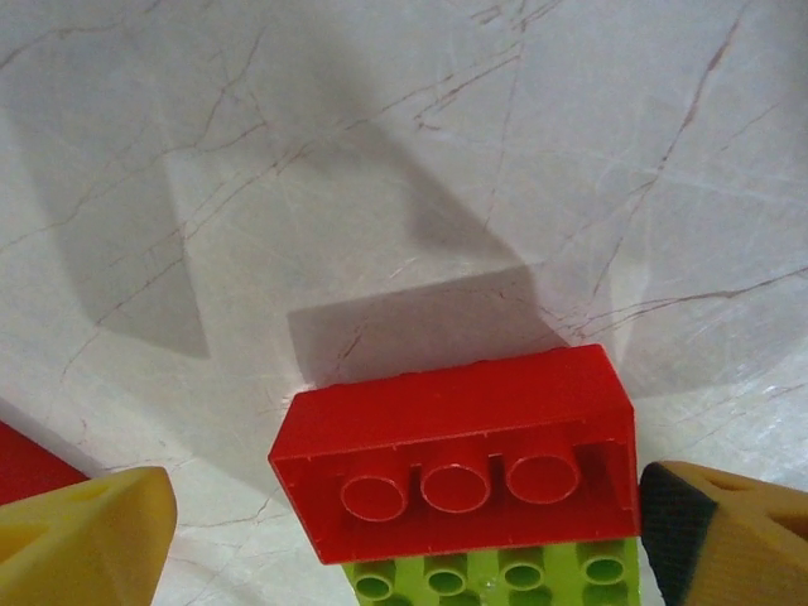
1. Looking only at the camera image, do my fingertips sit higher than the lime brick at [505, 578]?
yes
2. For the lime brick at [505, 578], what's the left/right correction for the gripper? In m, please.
0.021 metres to the right
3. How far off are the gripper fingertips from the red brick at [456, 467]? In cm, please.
1.3 centimetres
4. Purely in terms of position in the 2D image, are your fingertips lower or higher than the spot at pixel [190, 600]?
higher
